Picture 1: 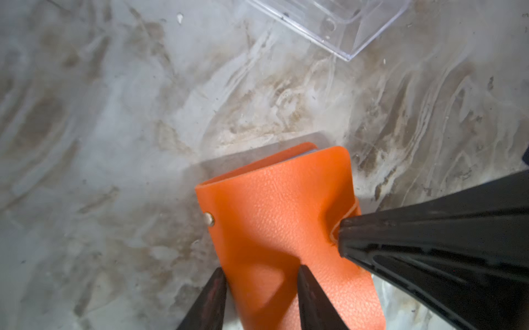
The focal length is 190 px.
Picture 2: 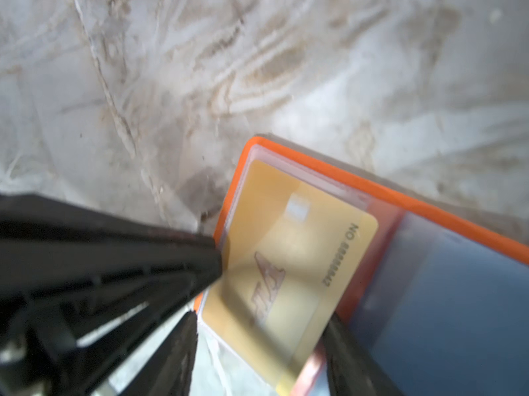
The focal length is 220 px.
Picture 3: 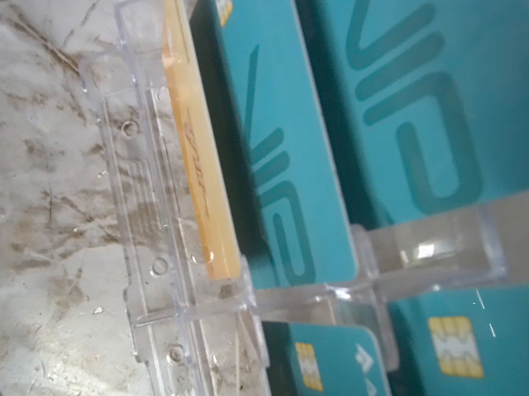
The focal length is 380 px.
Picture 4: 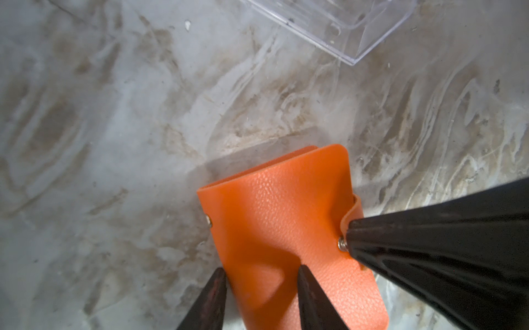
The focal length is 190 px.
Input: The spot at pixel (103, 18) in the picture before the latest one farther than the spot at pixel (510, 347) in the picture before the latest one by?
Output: 11.9 cm
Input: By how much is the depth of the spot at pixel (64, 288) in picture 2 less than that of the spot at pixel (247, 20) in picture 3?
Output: 3.3 cm
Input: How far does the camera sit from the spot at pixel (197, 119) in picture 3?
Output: 11.6 cm
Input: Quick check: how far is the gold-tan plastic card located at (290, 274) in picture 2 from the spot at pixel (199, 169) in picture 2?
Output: 7.0 cm
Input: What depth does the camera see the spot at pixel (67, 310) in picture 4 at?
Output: 8.5 cm
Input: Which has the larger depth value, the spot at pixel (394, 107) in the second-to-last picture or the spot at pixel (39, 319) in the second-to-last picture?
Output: the spot at pixel (39, 319) in the second-to-last picture
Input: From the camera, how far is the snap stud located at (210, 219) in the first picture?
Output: 8.3 cm
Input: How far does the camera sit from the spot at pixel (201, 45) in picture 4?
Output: 9.0 cm
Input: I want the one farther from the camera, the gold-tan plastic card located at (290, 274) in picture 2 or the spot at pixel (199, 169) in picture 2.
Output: the spot at pixel (199, 169) in picture 2
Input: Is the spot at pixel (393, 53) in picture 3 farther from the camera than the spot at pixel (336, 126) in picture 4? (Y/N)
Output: N
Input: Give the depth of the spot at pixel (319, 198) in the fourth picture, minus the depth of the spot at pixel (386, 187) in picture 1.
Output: -2.9 cm
